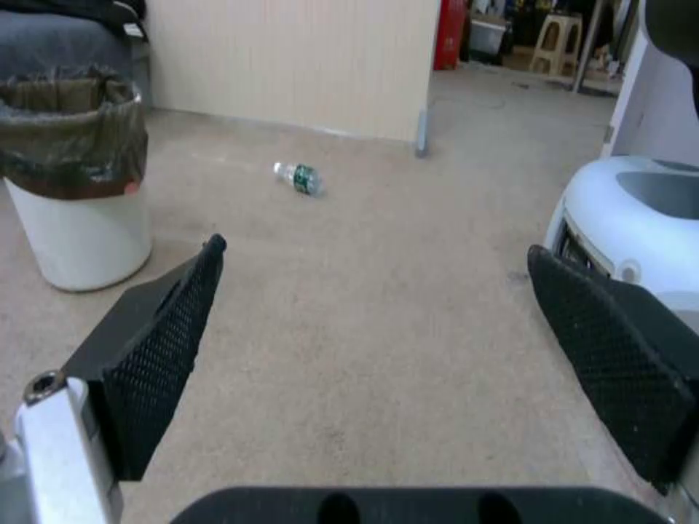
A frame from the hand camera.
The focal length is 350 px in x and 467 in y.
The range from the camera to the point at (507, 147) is 64.0 inches.
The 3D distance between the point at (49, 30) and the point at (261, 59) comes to 27.0 inches.
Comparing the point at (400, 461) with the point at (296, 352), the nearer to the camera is the point at (400, 461).
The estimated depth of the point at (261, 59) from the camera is 58.4 inches.
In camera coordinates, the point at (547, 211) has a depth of 44.4 inches.
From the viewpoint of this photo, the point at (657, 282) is 18.6 inches away.
